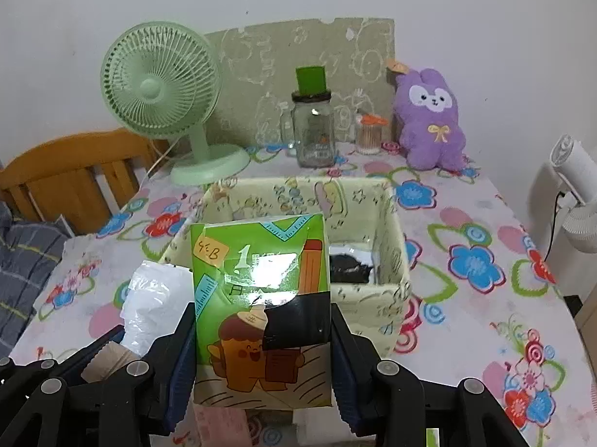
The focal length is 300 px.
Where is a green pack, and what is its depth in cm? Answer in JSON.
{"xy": [263, 298], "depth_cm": 9.9}
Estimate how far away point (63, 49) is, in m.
0.56
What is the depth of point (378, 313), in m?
0.19
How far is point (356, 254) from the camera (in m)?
0.32
